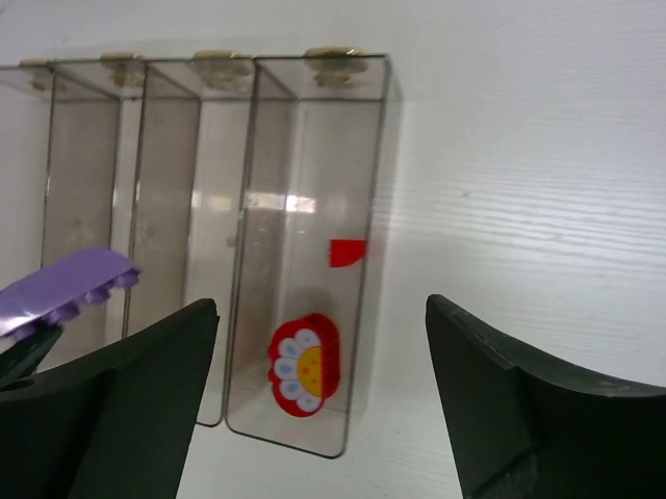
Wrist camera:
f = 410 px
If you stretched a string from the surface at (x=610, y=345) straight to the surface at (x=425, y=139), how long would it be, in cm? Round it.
approx 17 cm

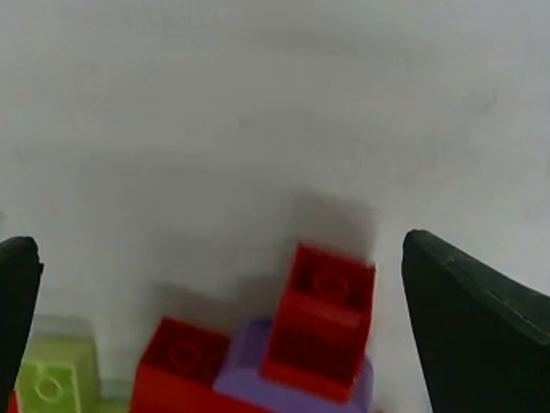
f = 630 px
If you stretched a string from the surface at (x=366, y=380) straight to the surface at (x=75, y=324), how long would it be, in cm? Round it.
approx 14 cm

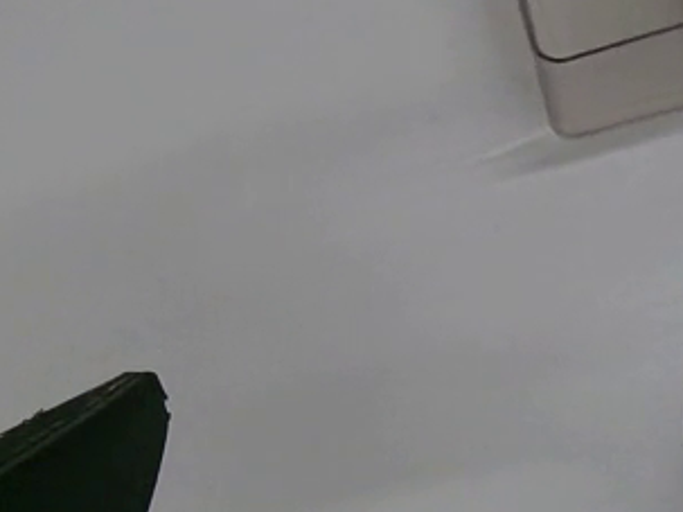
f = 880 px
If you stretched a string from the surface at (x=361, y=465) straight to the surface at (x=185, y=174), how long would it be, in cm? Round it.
approx 15 cm

